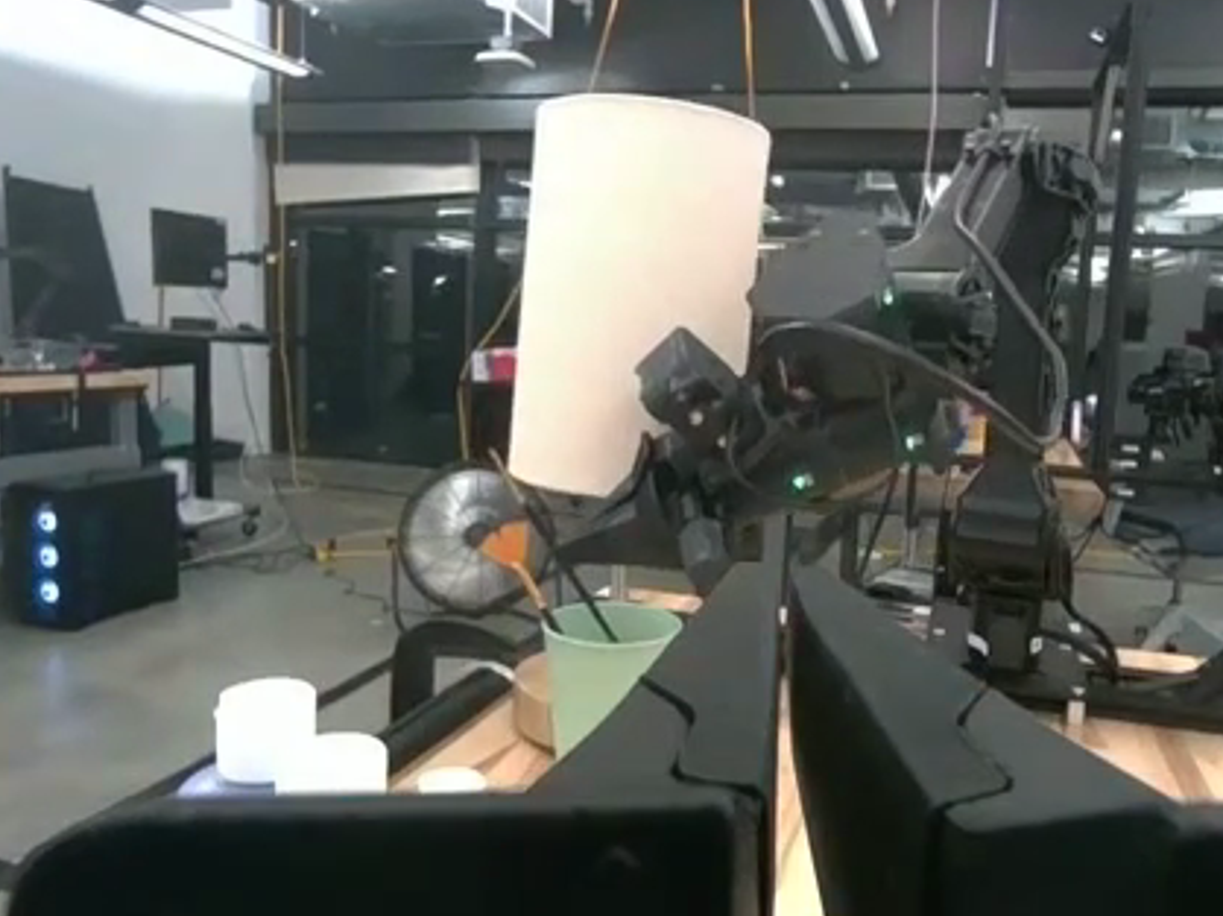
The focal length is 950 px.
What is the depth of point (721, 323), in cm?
59.6
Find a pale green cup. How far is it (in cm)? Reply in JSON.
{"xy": [598, 665], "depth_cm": 51.6}
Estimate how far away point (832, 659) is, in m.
0.08
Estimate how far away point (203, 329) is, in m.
3.69
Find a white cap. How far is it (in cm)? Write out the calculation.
Location: (337, 759)
Endpoints: (278, 764), (386, 761)
Apparent size = √((386 - 278)² + (764 - 761)²) = 108 px
True size ≈ 2.8 cm
Depth = focal length · true size / apparent size = 950 · 2.8 / 108 = 24.6 cm
